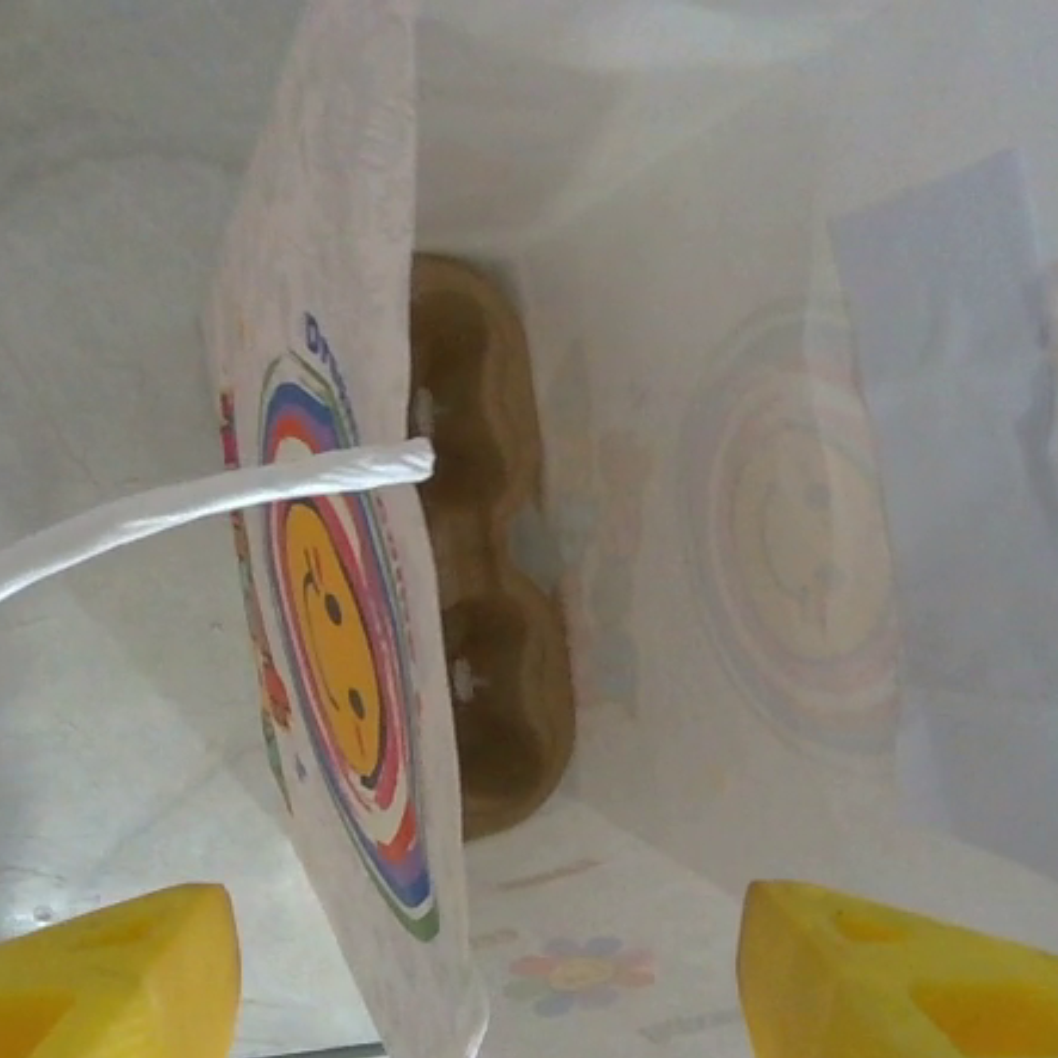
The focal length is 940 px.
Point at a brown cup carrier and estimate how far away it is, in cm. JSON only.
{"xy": [493, 646], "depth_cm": 36.9}
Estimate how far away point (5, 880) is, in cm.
34.2
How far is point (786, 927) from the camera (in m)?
0.079
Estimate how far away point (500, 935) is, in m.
0.282
